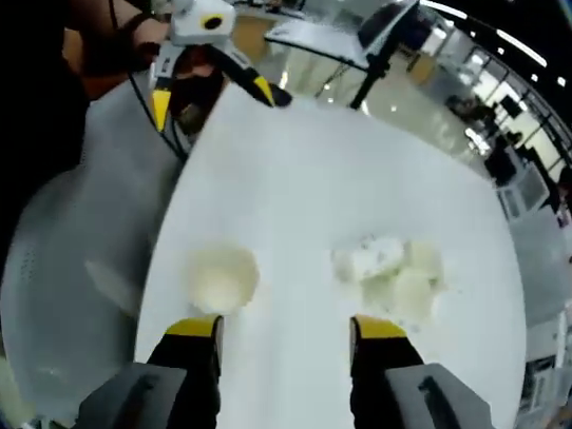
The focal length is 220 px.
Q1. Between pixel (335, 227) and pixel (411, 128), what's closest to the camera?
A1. pixel (335, 227)

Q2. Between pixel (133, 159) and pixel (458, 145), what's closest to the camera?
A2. pixel (133, 159)

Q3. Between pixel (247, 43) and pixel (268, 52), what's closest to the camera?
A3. pixel (247, 43)

